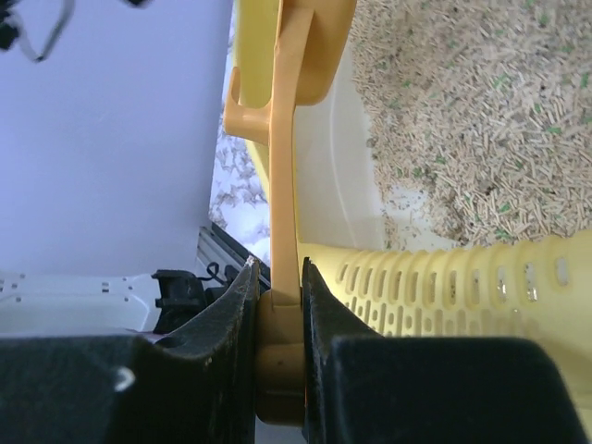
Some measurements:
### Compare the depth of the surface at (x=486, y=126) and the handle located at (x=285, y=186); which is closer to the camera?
handle located at (x=285, y=186)

